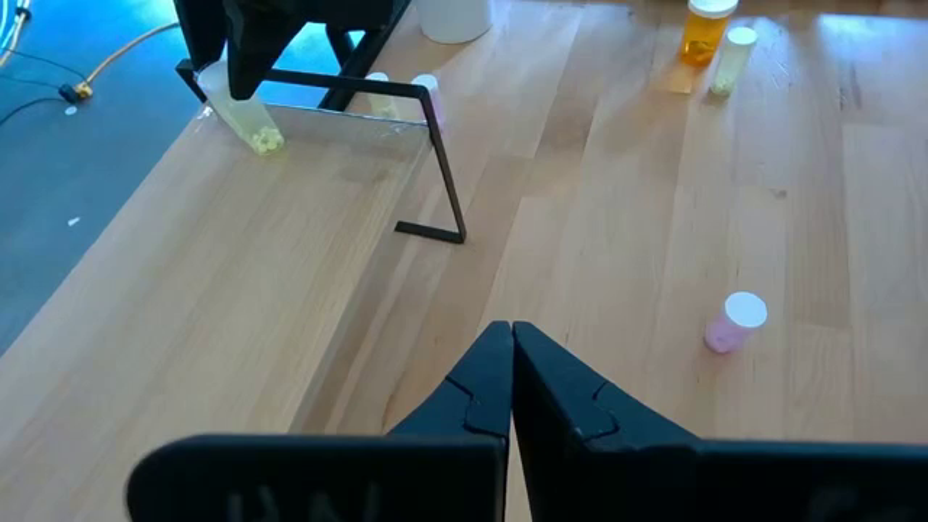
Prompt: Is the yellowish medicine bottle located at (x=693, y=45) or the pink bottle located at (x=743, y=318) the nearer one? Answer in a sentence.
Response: Between the yellowish medicine bottle located at (x=693, y=45) and the pink bottle located at (x=743, y=318), the one more in the foreground is the pink bottle.

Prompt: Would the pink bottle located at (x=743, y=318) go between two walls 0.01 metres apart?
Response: nope

